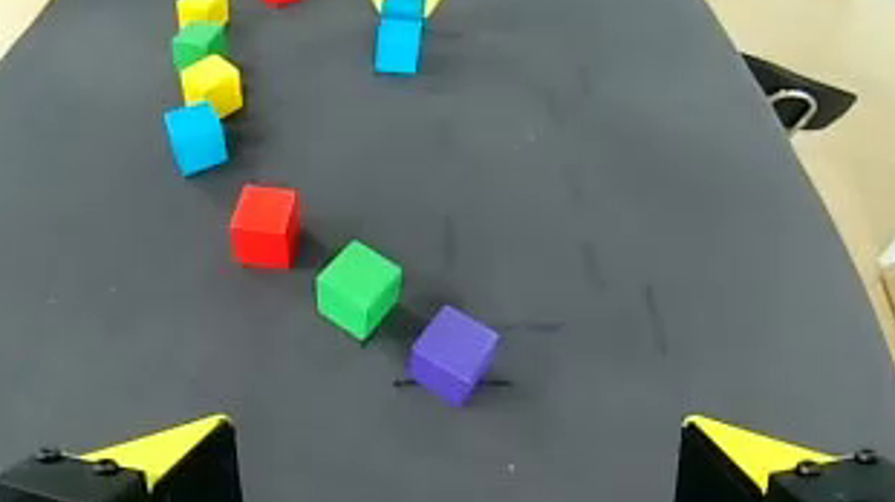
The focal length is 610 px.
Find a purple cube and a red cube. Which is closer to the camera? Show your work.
Purple cube: at (451, 356), depth ≈ 26.3 cm
Red cube: at (267, 220), depth ≈ 29.5 cm
Depths: 26.3 < 29.5
Answer: purple cube
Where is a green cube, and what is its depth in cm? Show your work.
Pixel: (356, 289)
Edge pixels: (335, 320), (381, 254)
Size in pixels = √((381 − 335)² + (320 − 254)²) = 80 px
Real size ≈ 3.9 cm
Distance = focal length × real size / size in pixels = 610 × 3.9 / 80 = 29.7 cm
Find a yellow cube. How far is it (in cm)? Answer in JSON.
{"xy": [209, 82], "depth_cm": 36.2}
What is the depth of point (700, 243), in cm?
36.8
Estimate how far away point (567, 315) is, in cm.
32.0
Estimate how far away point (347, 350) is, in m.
0.288
